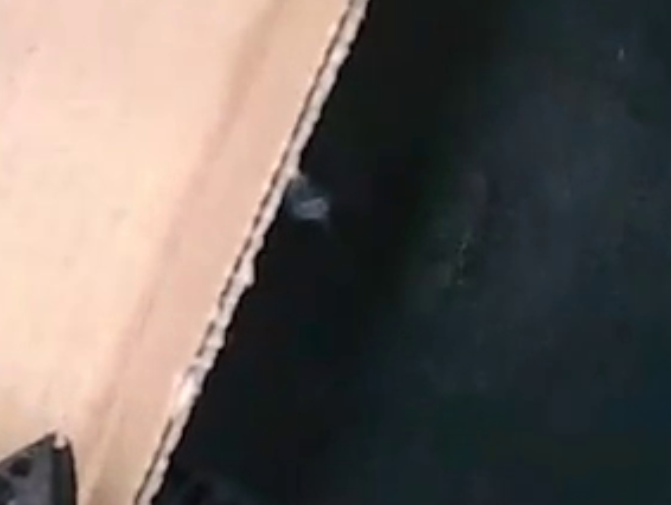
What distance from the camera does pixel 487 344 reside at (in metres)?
0.155

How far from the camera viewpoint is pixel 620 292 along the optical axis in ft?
0.515

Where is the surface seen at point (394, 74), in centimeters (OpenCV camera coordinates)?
(0.8, -2.4, 15.3)

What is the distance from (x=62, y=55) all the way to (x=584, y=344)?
0.084m

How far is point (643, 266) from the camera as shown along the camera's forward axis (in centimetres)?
15.7

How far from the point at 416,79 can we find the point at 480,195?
18 millimetres

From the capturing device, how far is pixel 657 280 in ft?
0.517

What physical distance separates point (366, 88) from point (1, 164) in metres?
0.053

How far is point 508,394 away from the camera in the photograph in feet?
0.512

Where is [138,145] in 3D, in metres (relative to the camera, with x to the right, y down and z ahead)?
(-0.028, -0.016, 0.155)

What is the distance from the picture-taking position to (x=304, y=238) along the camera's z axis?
0.499 feet

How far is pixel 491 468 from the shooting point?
0.512 ft

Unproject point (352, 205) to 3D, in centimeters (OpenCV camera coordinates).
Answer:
(0.2, -0.7, 15.3)

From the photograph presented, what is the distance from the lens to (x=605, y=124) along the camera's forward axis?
15.7 cm

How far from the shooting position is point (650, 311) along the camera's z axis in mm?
157

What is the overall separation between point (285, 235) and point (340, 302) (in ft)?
0.039

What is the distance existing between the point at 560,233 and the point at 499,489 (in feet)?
0.121

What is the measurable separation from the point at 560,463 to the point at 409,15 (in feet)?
0.216
